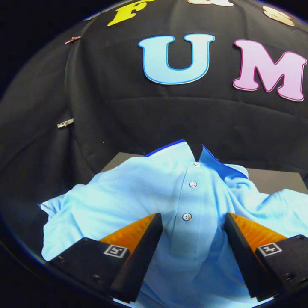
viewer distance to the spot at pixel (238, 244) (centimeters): 6.9
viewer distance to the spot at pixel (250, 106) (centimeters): 49.3
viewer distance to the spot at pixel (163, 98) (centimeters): 62.5
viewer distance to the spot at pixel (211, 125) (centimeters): 62.9
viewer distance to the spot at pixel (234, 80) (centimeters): 45.6
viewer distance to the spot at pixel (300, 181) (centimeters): 14.6
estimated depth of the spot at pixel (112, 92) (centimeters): 68.3
